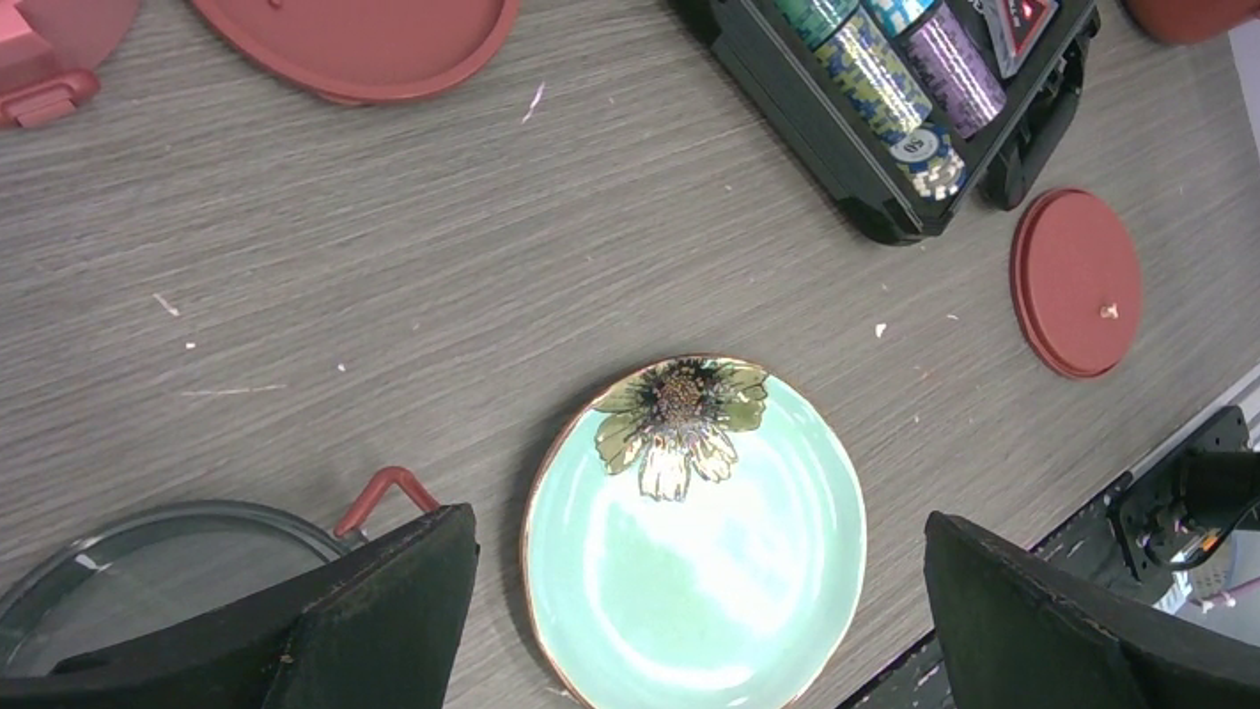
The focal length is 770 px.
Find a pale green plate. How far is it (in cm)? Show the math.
Position in the image: (692, 594)
Endpoints: (555, 666), (833, 434)
Size in pixels = √((833 - 555)² + (666 - 434)²) = 362 px
True size ≈ 19.3 cm
Distance from the camera = focal length × true size / size in pixels = 770 × 19.3 / 362 = 41.1 cm
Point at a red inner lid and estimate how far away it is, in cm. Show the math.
Position in the image: (1078, 275)
Endpoints: (1077, 190), (1077, 376)
Size in pixels = 376 - 190 = 186 px
True size ≈ 13.9 cm
Distance from the camera = focal length × true size / size in pixels = 770 × 13.9 / 186 = 57.5 cm
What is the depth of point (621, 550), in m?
0.385
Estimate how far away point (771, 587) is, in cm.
42.8
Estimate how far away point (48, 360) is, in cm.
28.4
